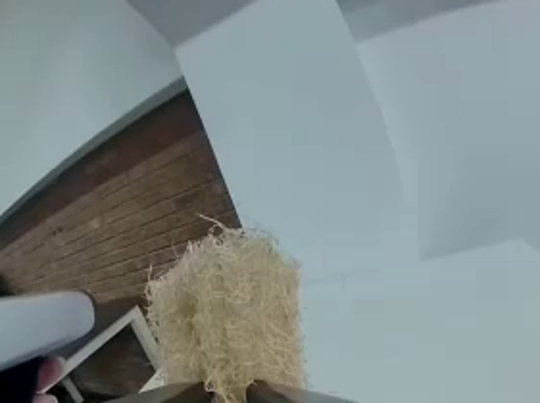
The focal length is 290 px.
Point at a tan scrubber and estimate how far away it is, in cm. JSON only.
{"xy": [223, 308], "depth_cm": 10.8}
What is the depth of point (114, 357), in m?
1.476
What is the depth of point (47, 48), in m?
0.877
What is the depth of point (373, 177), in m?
0.585
